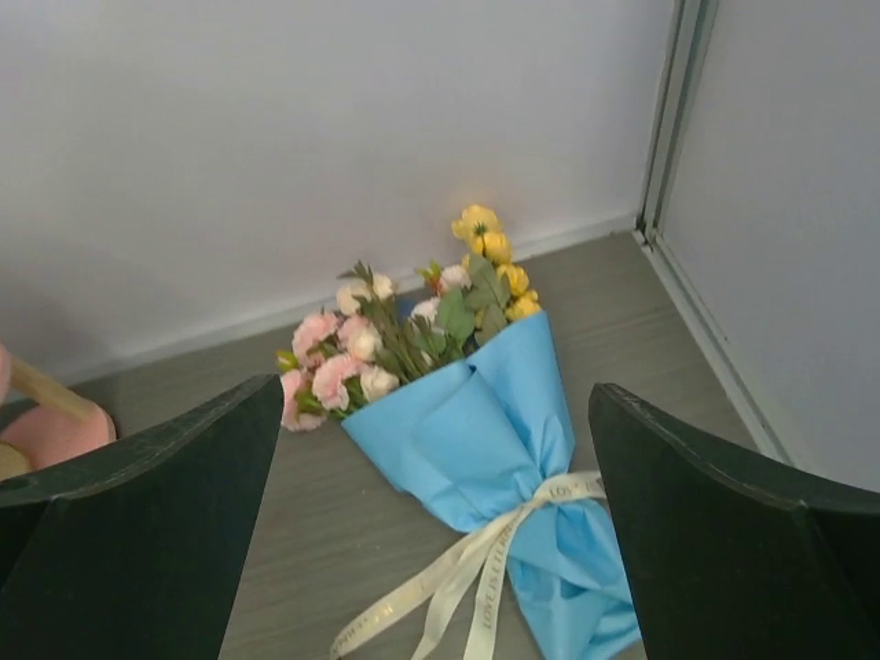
The lateral shift required before the jaws line up with the blue paper at pixel column 469, row 439 is 0.03 meters to the right.
Distance from the claw tips to the cream ribbon at pixel column 447, row 578 is estimated at 0.44 meters.
Ignoring sideways offset, the blue paper at pixel column 469, row 439 is ahead of the fingertips along the approach axis by 0.16 meters.
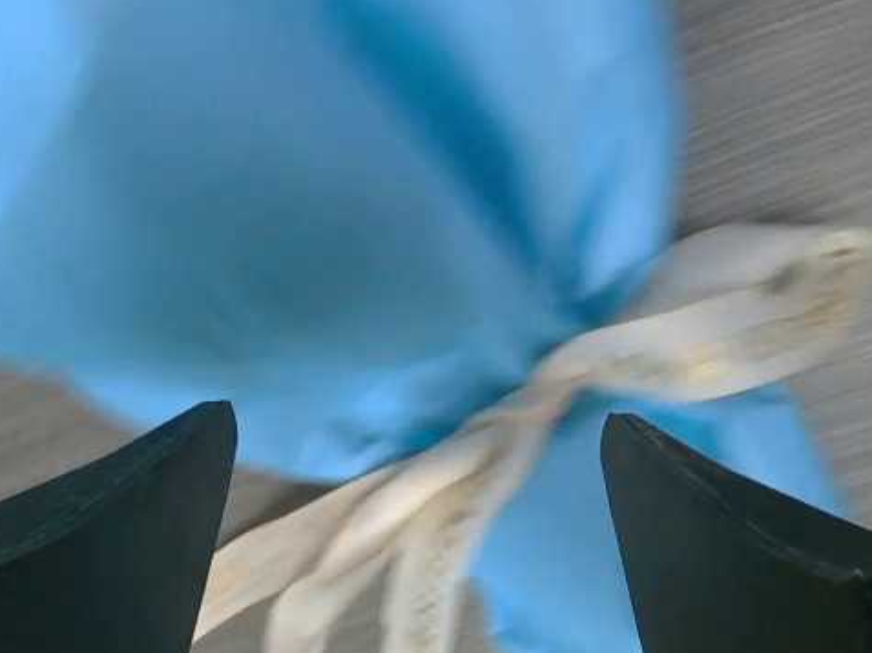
The lateral shift required before the jaws line up with the cream ribbon at pixel column 747, row 301 is 0.09 meters to the right.
Distance from the claw tips to the blue paper at pixel column 309, row 165 is estimated at 0.07 meters.
Ignoring sideways offset, the cream ribbon at pixel column 747, row 301 is ahead of the fingertips along the approach axis by 0.05 meters.
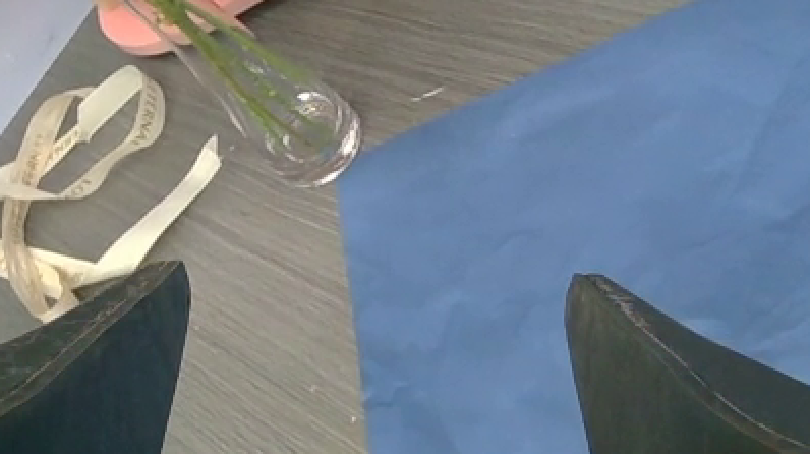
The lateral shift required before the jaws line up with the blue paper at pixel column 794, row 159 is 0.20 meters to the right.
Ignoring sideways offset, the blue paper at pixel column 794, row 159 is ahead of the fingertips along the approach axis by 0.19 meters.
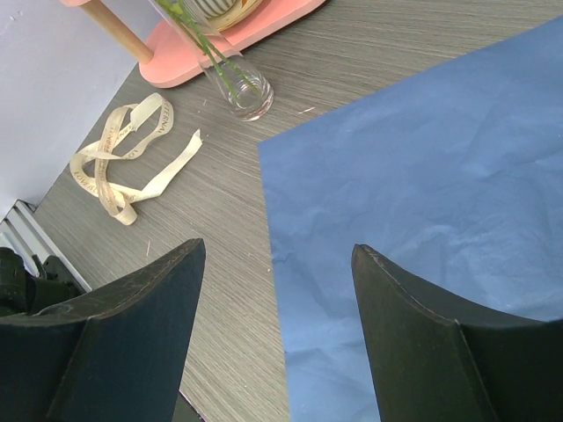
The lateral shift required before the jaws line up with the blue paper at pixel column 436, row 171 is 0.16 meters to the right.
Ignoring sideways offset, the blue paper at pixel column 436, row 171 is ahead of the fingertips along the approach axis by 0.18 meters.
